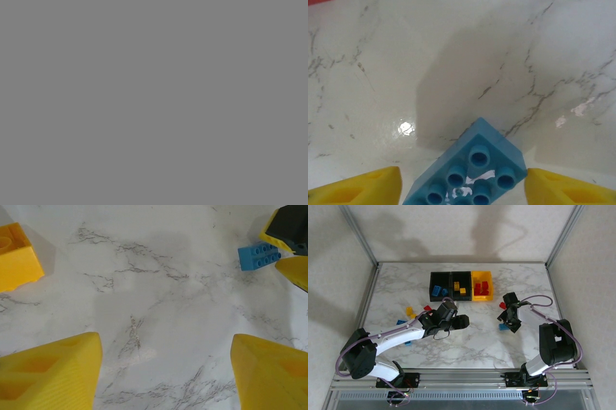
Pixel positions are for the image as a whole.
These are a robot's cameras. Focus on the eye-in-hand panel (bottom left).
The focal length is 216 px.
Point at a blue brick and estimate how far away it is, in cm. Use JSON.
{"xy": [257, 256], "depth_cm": 28.3}
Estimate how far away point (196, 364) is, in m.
0.252
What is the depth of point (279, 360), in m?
0.068
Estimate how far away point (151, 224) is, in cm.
22.1
